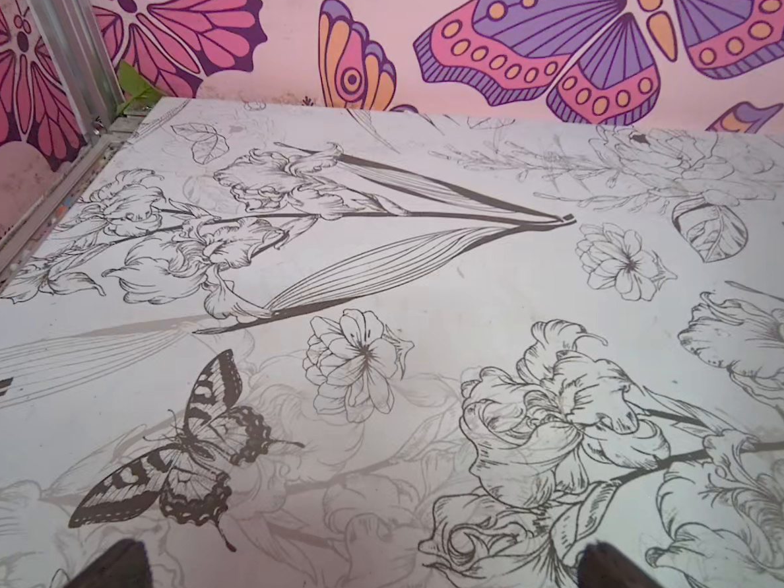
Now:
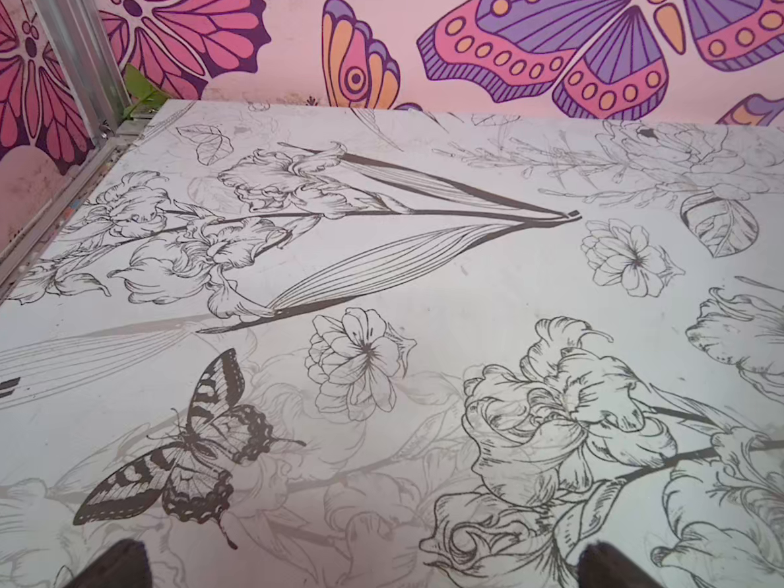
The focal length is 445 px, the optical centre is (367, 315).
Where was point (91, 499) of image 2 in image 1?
[87, 502]
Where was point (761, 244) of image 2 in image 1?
[750, 250]
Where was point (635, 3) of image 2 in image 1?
[628, 10]
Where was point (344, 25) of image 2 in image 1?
[340, 26]
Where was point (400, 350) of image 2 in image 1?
[397, 351]
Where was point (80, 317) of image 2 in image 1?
[74, 317]
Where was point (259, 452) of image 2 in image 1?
[257, 454]
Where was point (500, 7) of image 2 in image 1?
[496, 11]
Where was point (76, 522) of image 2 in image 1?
[72, 524]
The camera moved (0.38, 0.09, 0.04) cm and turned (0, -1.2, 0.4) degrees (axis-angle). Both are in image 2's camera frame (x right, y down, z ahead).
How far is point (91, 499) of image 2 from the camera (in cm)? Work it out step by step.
Match in image 1: (87, 502)
Lens distortion: small, but non-square pixels can throw off triangulation
Depth by eye ≈ 18.1 cm
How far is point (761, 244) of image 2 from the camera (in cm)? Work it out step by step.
Match in image 1: (750, 250)
Lens distortion: small
Corrected for the turn = (750, 250) rotated by (0, 1.2, -0.4) degrees = (766, 246)
Disparity in x = 766 - 761 = 5 px, too small to triangulate
Depth by eye ≈ 27.6 cm
